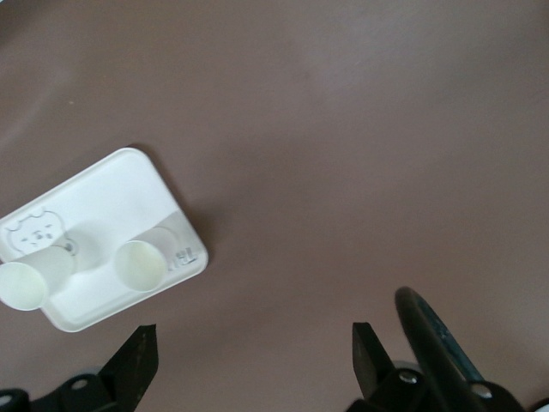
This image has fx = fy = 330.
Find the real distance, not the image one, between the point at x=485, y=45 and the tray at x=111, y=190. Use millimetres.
My estimate is 554 millimeters.
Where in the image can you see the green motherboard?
I can't find the green motherboard in this picture.
